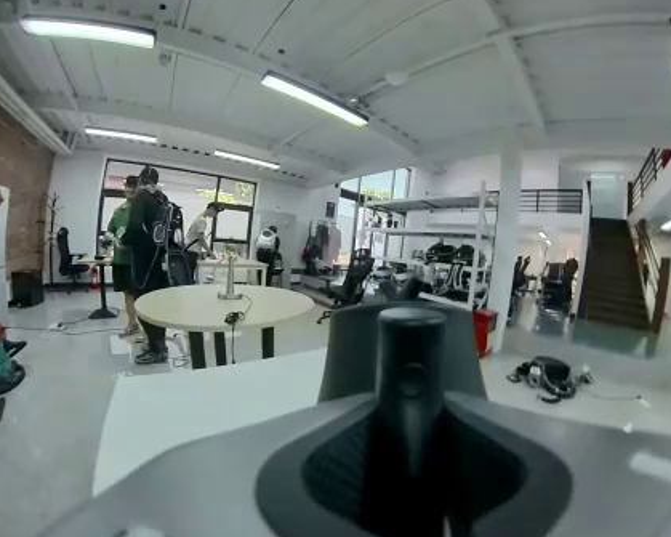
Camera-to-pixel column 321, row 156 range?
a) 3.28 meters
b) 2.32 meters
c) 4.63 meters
c
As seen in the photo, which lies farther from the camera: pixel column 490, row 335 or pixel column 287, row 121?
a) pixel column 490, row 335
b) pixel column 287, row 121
b
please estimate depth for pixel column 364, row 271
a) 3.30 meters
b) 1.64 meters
a
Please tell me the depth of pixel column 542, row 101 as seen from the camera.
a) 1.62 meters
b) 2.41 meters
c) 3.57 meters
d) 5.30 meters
a
